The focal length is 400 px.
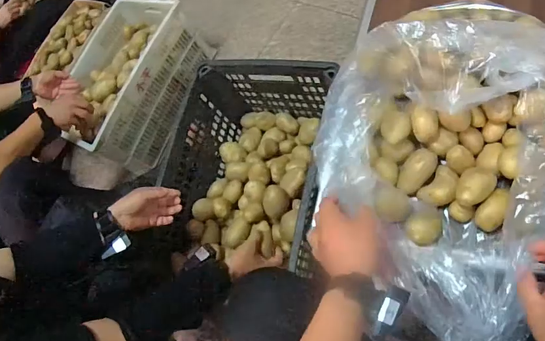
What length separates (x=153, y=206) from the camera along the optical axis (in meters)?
0.77

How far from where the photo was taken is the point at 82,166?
131.4cm

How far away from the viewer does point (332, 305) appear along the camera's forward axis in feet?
1.49

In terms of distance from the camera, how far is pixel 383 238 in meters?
0.59

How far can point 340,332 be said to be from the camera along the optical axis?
43.2cm

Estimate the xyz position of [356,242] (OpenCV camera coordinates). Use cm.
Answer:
(10.7, 9.2, 50.1)

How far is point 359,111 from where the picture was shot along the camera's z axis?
60.8 centimetres

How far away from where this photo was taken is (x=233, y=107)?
1.06 metres

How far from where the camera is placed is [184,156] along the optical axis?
91.3 cm

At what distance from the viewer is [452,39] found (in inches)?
19.67
